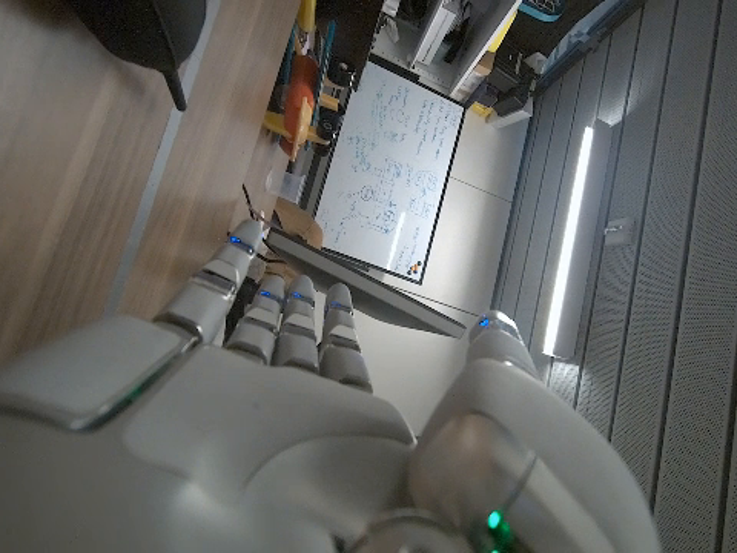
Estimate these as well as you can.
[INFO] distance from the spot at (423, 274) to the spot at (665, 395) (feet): 4.1
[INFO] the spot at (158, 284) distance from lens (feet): 1.0
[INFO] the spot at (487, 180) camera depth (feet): 8.1
